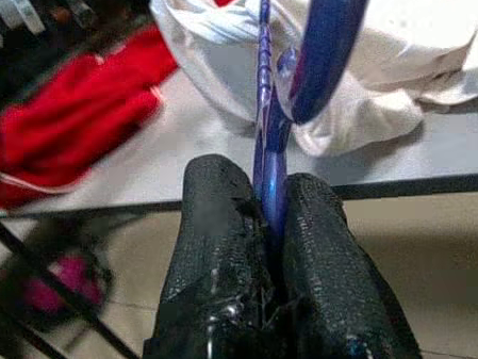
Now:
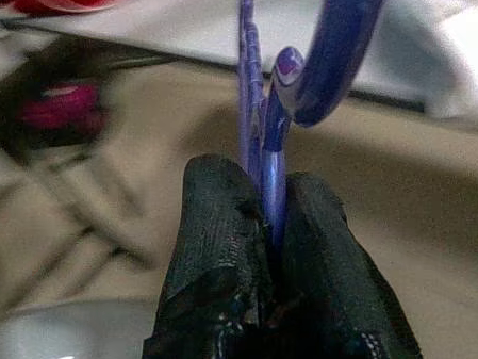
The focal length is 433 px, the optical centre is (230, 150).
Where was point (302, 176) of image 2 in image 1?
on the gripper
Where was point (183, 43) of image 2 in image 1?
[150, 196]
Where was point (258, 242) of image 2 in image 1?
on the gripper
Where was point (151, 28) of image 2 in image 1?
[122, 190]
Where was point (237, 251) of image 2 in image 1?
on the gripper
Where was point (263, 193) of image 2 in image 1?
on the gripper
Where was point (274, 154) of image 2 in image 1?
on the gripper
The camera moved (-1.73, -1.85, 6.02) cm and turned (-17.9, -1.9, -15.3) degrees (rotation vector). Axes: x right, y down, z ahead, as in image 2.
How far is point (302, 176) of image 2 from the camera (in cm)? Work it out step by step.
Match in image 1: it moves with the camera, so can't triangulate
Depth by eye ~ 8.6 cm
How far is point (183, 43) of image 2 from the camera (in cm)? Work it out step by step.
Match in image 1: (150, 196)
Lens distortion: small
Without the rotation = (150, 196) rotated by (17.9, 1.9, 15.3) degrees = (172, 39)
Parallax in x = 172 - 183 = -11 px
Pixels from centre = 172 - 230 = -58 px
Depth = (focal length * move right - pixels from centre * move ahead) / parallax = (433 * (-1.73) - (-58) * 6.02) / (-11) = (-749.09 - (-349.16)) / (-11) = -399.93 / (-11) = 36.4 cm
